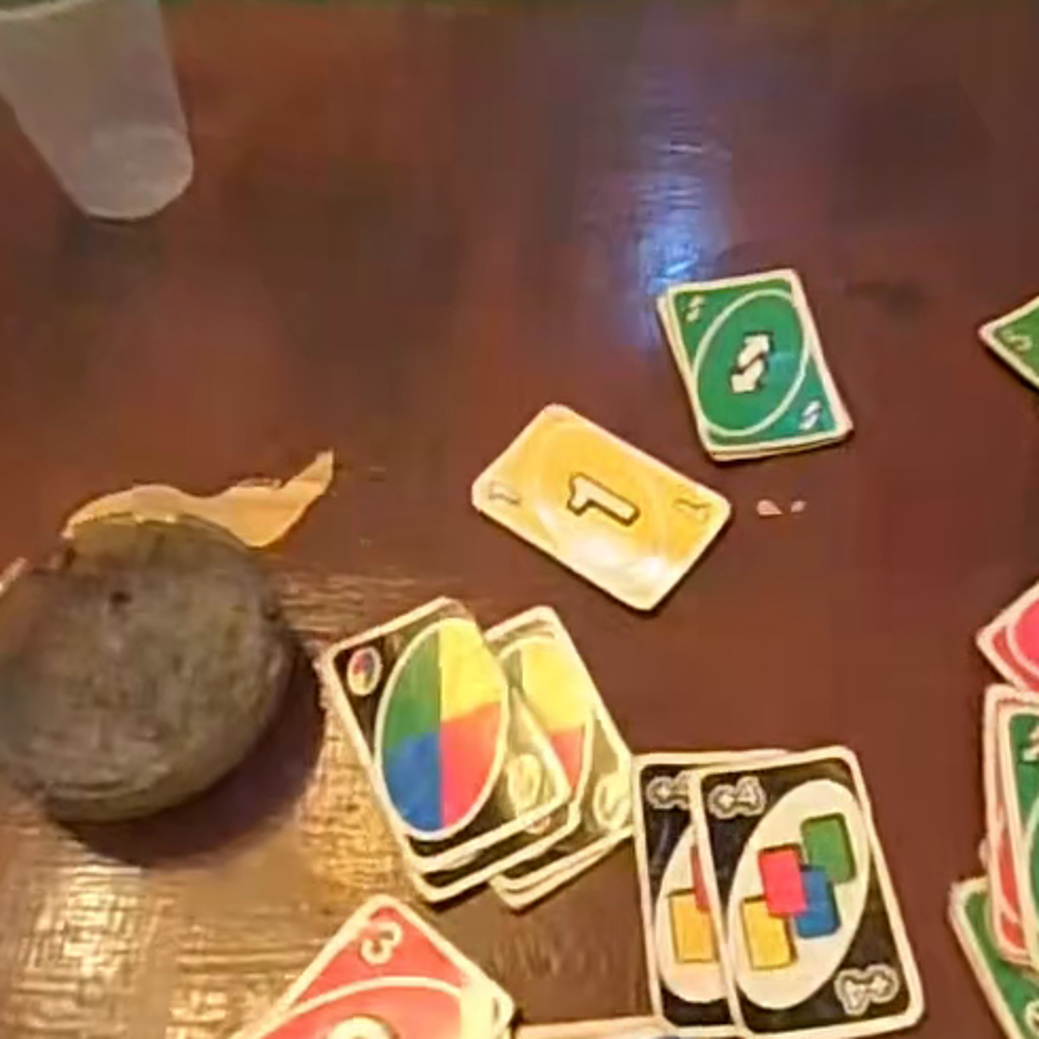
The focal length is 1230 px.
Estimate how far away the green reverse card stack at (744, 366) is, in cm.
47.9
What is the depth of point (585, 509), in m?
0.447
